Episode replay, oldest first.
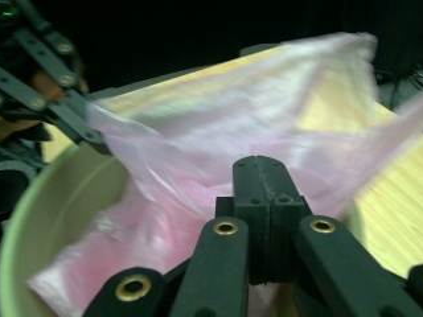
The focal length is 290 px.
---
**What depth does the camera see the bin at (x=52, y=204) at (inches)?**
The bin at (x=52, y=204) sits about 8.3 in away.

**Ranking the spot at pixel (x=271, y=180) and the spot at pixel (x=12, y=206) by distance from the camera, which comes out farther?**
The spot at pixel (x=12, y=206) is further away.

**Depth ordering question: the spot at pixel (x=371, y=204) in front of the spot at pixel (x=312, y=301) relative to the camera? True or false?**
False

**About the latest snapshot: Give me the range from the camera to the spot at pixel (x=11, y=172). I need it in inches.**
Maybe 18.0 in.

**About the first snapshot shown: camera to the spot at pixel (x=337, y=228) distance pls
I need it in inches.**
Approximately 2.6 in.

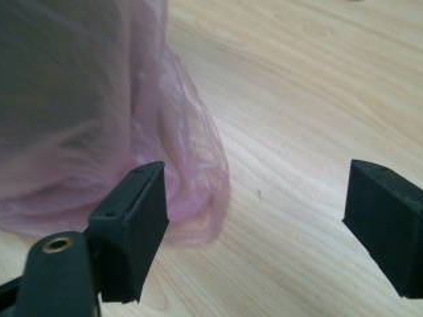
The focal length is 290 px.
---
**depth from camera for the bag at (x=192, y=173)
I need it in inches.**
Roughly 9.3 in from the viewpoint.

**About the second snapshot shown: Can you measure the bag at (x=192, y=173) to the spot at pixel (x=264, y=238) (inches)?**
Roughly 3.0 in.

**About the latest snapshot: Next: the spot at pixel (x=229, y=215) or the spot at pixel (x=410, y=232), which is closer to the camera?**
The spot at pixel (x=410, y=232) is the nearer one.

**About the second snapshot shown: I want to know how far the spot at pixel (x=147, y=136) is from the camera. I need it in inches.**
The depth is 10.0 in.

